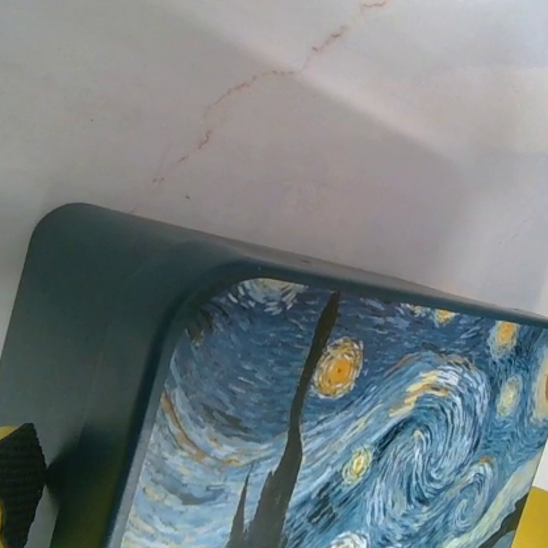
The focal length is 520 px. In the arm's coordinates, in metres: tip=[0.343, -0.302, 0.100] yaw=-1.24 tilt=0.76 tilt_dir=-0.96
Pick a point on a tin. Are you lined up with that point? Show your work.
Tin: pixel (323, 433)
Going straight down, the gripper lands at: (286, 443)
Gap right in the image ≈ 0.009 m
Gap up in the image ≈ -0.002 m
Image right, in the arm's axes = (cos(yaw), sin(yaw)) = (cos(-1.24), sin(-1.24)) = (0.325, -0.946)
Image up, in the arm's axes = (-sin(yaw), cos(yaw)) = (0.946, 0.325)
Move = gap right × image right + gap up × image up = 0.009 × (0.325, -0.946) + (-0.002) × (0.946, 0.325) = (0.001, -0.009) m
New position = tip + move = (0.343, -0.302) + (0.001, -0.009) = (0.344, -0.311) m
Distance to move = √(0.001² + (-0.009)²) = 0.009 m
Lined up (within 0.02 m)? 0.009 < 0.02, so yes
